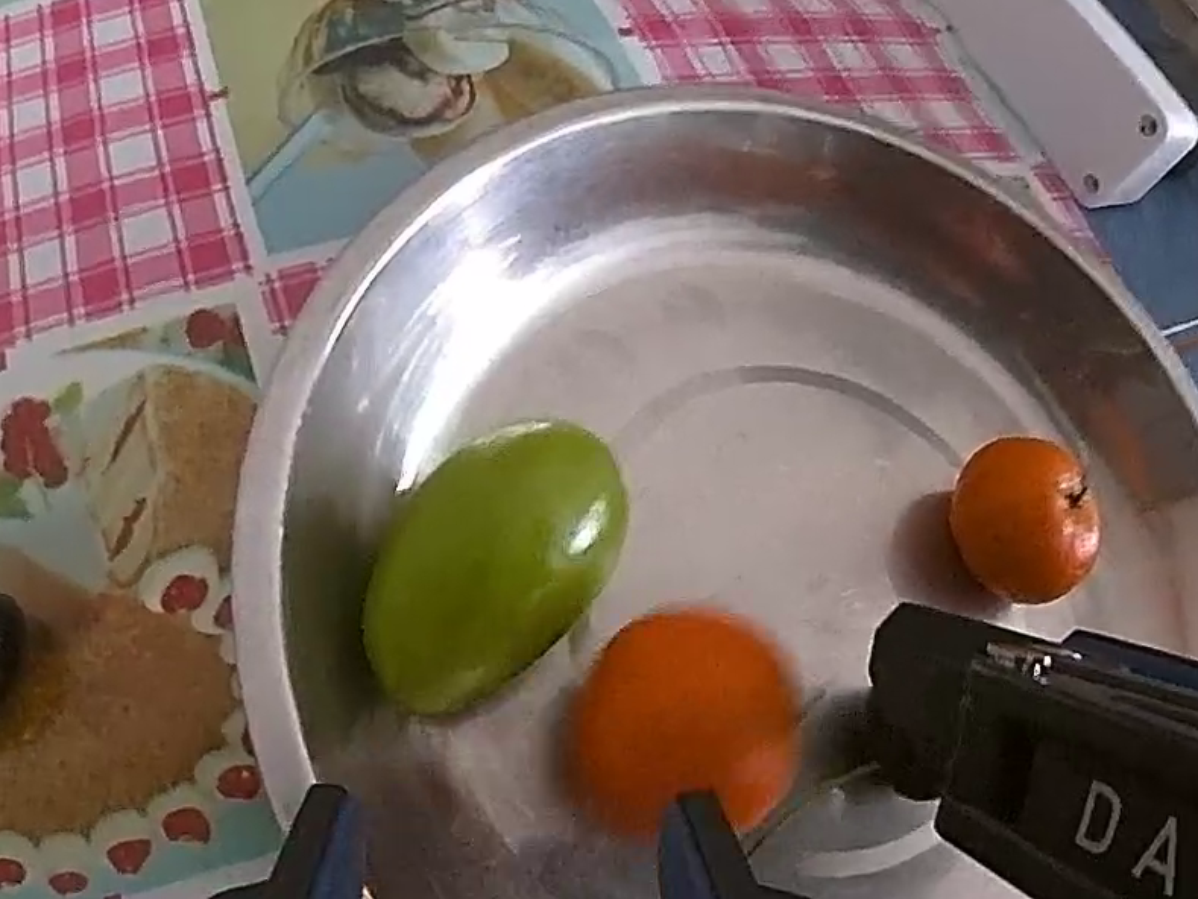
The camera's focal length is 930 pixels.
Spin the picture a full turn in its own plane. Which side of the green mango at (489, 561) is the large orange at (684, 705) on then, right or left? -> right
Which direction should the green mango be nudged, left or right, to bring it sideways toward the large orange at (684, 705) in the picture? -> right
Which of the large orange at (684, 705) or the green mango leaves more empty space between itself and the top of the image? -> the large orange
